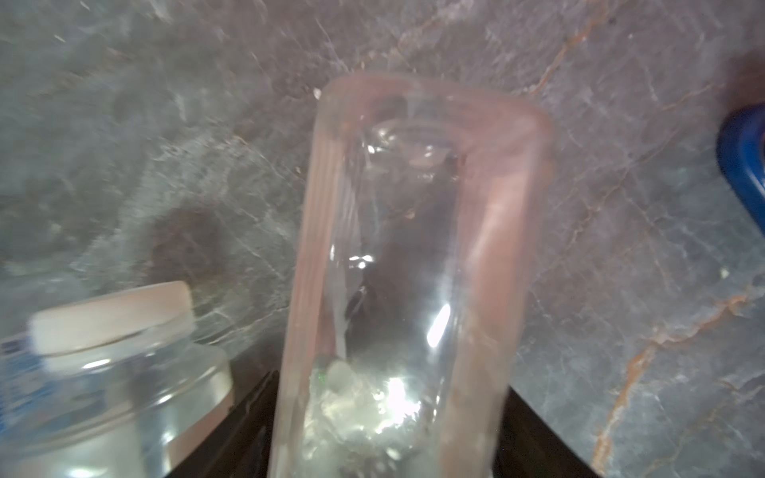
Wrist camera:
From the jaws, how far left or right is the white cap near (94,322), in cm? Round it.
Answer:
left by 8
